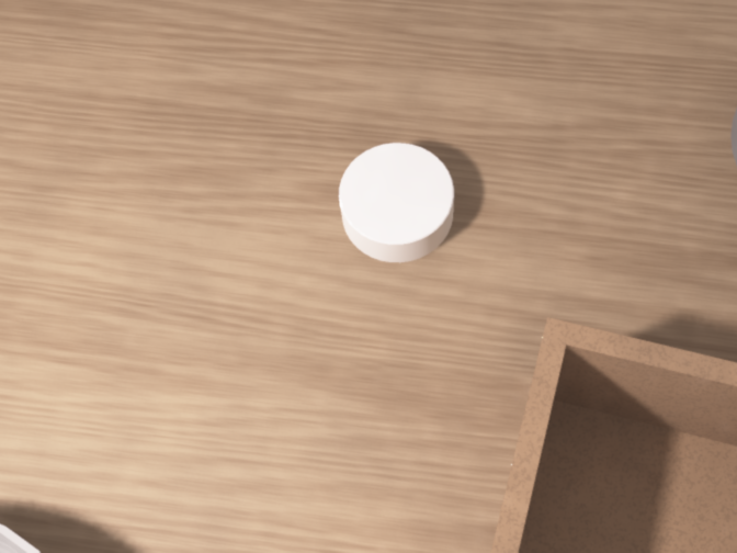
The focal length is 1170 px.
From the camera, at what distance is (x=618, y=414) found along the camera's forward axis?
1.766 feet

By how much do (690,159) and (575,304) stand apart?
0.102 m

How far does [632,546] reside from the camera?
51.6 centimetres

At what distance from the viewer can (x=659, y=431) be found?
0.537m

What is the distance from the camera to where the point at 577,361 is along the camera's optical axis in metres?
0.494

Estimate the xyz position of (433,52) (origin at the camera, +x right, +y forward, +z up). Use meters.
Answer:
(0.035, 0.632, 0.122)

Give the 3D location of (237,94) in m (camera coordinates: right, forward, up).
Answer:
(-0.070, 0.627, 0.098)

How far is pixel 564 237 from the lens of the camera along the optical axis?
583 millimetres

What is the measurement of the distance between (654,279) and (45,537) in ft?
1.029

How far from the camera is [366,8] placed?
646mm

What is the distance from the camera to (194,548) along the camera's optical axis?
52.9cm

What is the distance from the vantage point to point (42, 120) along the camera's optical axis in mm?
626

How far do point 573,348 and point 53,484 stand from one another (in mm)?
249

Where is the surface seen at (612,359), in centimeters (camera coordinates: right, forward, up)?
(10.1, 48.0, -3.4)

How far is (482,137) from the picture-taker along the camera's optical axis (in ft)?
1.997
